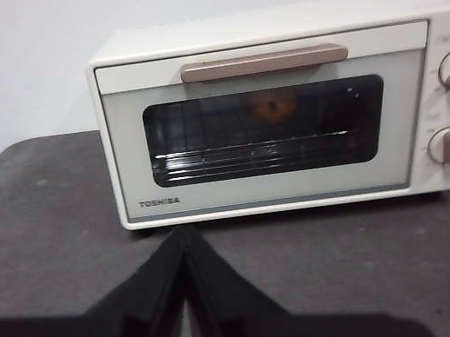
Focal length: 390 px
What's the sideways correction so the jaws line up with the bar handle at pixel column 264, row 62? right by 64 millimeters
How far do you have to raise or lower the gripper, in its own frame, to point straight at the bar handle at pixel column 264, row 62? up by 33 millimeters
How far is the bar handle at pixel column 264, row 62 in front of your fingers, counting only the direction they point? 225 millimeters
